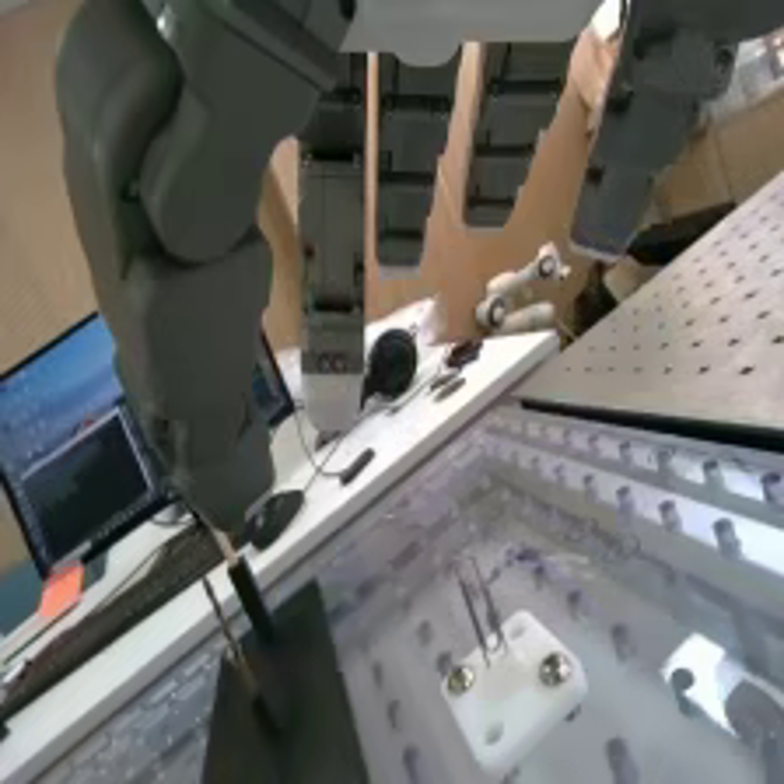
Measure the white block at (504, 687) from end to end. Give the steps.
True size ≈ 3.8 cm
Endpoints: (469, 651), (546, 732)
Size in the image = sqrt((546 - 469)^2 + (732 - 651)^2) = 112 px
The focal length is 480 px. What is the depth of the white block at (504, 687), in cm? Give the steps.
Distance from the camera = focal length * true size / size in the image = 480 * 3.8 / 112 = 16.3 cm
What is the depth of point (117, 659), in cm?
66.7
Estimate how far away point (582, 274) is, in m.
3.140
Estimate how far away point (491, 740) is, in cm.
14.6
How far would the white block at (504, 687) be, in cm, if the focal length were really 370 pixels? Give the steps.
Distance from the camera = focal length * true size / size in the image = 370 * 3.8 / 112 = 12.6 cm
